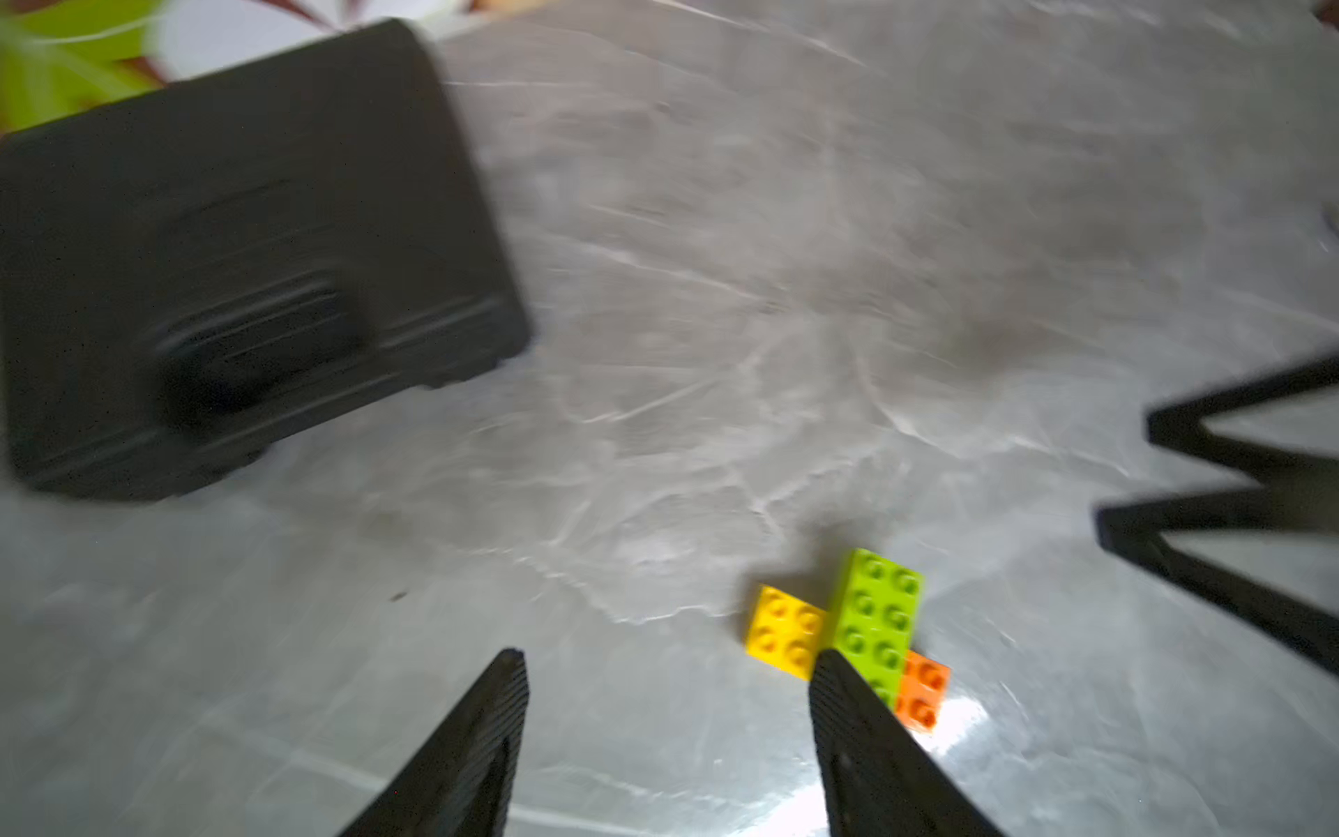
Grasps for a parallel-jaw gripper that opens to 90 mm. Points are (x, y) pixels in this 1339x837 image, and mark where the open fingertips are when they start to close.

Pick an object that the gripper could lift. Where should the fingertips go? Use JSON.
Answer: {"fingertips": [[800, 700], [840, 525]]}

